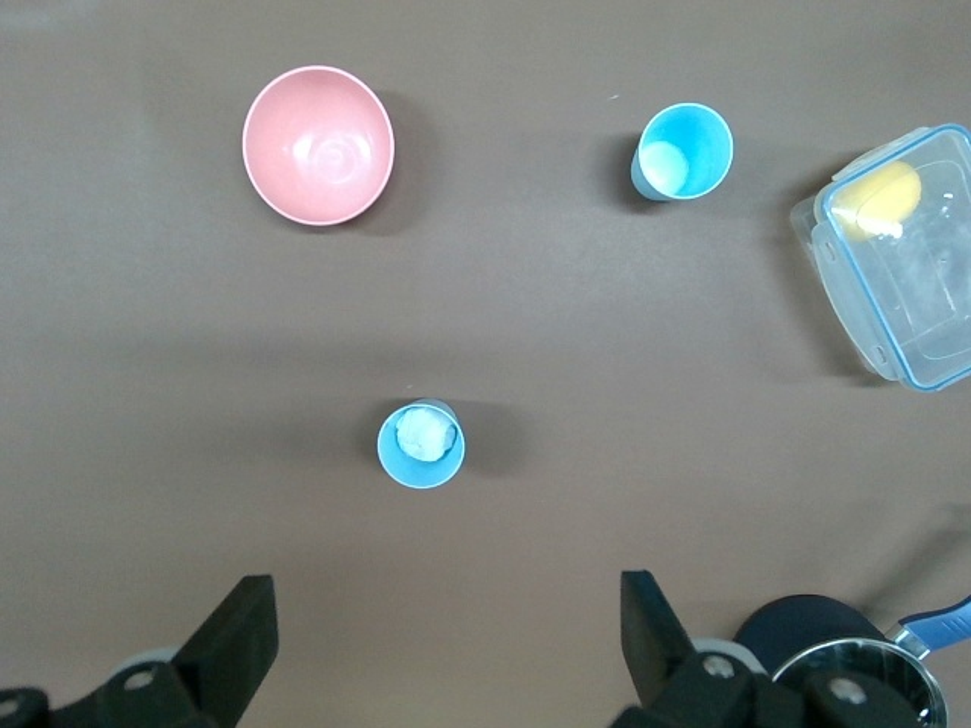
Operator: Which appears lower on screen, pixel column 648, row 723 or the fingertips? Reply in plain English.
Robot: Pixel column 648, row 723 is lower in the photo.
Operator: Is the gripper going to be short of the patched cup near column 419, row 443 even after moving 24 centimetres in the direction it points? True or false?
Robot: True.
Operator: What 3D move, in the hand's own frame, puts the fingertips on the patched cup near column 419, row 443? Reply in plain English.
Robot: You'd move 5.2 centimetres left, 6.1 centimetres down and 39.7 centimetres forward.
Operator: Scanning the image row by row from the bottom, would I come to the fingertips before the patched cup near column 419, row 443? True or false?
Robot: True.
